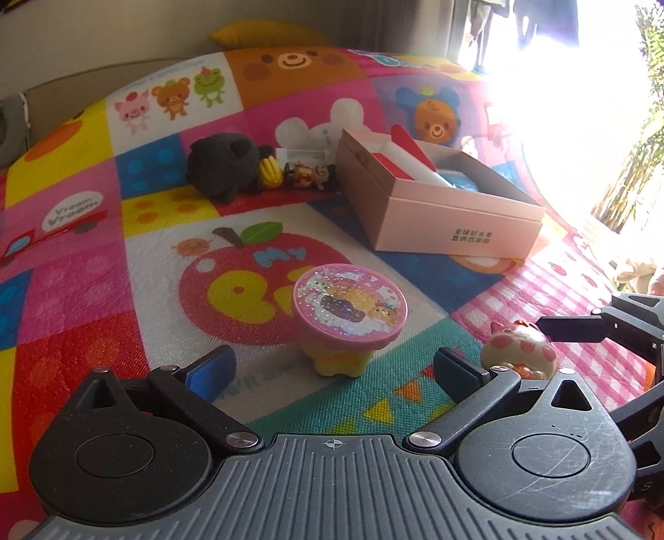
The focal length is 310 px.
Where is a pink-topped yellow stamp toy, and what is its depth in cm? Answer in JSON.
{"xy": [349, 310], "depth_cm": 14.1}
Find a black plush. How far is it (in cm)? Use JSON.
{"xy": [222, 163], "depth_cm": 28.0}
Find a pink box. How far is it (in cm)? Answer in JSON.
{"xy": [411, 216], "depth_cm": 25.5}
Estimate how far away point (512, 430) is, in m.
0.057
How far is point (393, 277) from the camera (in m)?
0.246
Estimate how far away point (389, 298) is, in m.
0.151
